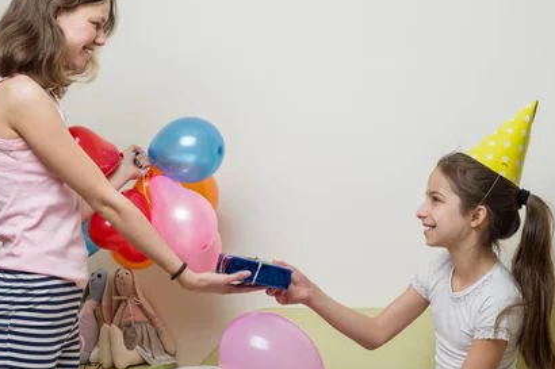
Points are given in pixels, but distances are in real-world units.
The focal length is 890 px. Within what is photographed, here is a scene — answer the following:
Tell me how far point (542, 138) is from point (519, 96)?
0.12 meters

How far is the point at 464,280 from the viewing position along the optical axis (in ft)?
6.21

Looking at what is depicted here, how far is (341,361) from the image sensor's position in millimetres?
2238

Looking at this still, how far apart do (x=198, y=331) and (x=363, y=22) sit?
0.92 metres

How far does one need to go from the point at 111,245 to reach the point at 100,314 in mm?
386

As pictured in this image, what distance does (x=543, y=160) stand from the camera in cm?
217

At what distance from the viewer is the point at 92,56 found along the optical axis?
1.83 metres

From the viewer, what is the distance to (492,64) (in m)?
2.22

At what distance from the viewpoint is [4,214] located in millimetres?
1659

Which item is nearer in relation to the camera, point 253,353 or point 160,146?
point 253,353

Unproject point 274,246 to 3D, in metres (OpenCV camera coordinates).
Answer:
(-0.01, 0.16, 2.35)

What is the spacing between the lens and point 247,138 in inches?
94.2

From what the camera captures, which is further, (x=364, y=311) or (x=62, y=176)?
(x=364, y=311)

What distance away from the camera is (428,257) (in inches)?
87.9

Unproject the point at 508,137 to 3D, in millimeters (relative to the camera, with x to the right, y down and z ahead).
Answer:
(466, -95, 1818)

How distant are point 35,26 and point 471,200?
941mm

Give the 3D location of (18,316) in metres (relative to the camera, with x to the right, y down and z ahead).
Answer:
(-0.47, 0.24, 1.62)

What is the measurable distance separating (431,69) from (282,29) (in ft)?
1.35

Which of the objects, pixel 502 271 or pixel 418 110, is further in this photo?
pixel 418 110

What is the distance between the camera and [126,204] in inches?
65.9

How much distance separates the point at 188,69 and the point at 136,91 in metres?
0.17
